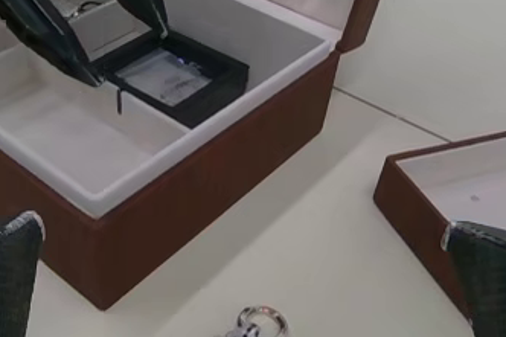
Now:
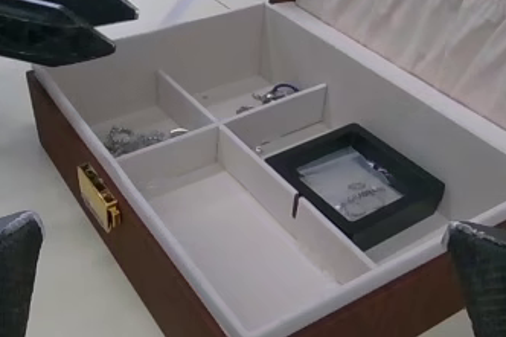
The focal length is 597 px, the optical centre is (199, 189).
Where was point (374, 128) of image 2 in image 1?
[178, 27]
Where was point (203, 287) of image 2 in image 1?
[44, 170]
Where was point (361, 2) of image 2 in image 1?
out of view
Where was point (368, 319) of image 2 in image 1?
[199, 175]
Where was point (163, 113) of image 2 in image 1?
out of view
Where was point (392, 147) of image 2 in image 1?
[198, 41]
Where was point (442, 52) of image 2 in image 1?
out of view
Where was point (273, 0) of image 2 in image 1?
out of view
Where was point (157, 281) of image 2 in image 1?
out of view
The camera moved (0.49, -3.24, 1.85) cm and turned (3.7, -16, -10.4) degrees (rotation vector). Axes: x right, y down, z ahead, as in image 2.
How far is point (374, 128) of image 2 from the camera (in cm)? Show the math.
Match in image 1: (178, 27)
Lens distortion: small
Corrected for the turn = (178, 27) rotated by (-3.7, 16, 10.4) degrees = (373, 77)
Disparity in y = 77 - 128 = -51 px
Pixels from centre = 77 - 189 = -112 px
Depth = (focal length * move down - pixels from centre * move ahead) / disparity = (597 * (-3.24) - (-112) * 1.85) / (-51) = (-1934.28 - (-207.2)) / (-51) = -1727.08 / (-51) = 33.9 cm
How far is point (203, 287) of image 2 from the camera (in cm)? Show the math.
Match in image 1: (44, 170)
Lens distortion: small
Corrected for the turn = (44, 170) rotated by (-3.7, 16, 10.4) degrees = (216, 197)
Disparity in y = 197 - 287 = -90 px
Pixels from centre = 197 - 189 = 8 px
Depth = (focal length * move down - pixels from centre * move ahead) / disparity = (597 * (-3.24) - 8 * 1.85) / (-90) = (-1934.28 - 14.8) / (-90) = -1949.08 / (-90) = 21.7 cm
